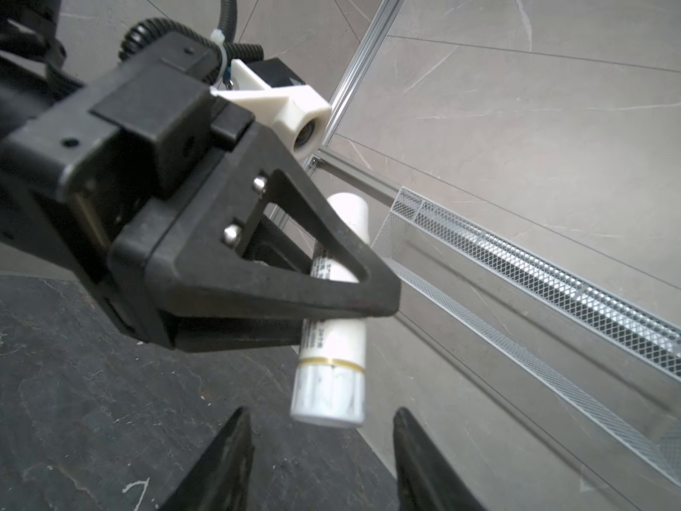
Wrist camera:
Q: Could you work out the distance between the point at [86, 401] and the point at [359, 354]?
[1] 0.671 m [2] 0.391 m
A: 2
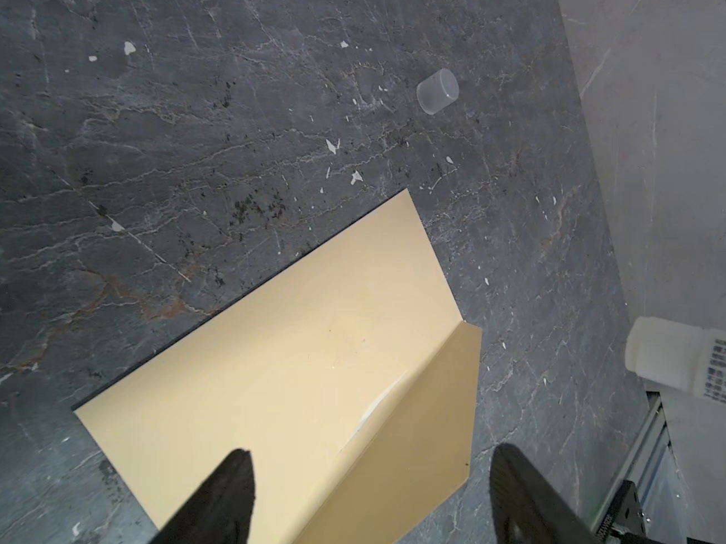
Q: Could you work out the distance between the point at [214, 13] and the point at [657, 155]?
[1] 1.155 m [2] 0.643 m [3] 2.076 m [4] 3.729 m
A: 2
